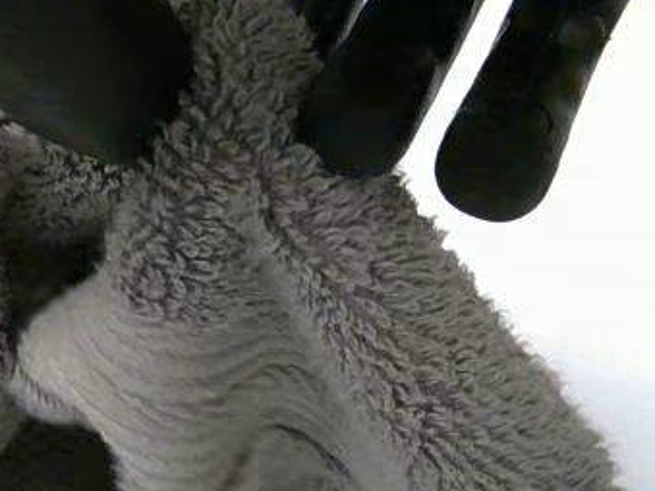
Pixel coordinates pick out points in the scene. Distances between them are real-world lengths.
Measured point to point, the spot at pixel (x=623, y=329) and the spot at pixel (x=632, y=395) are 0.033 metres apart.
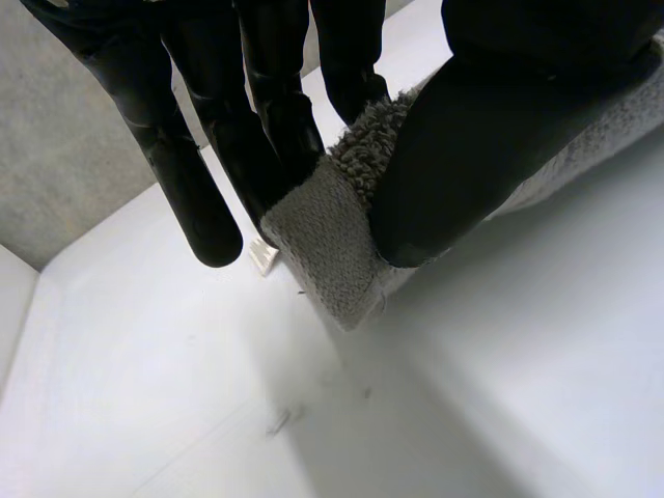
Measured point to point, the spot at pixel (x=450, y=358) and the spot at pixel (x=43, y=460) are 0.321 metres apart.
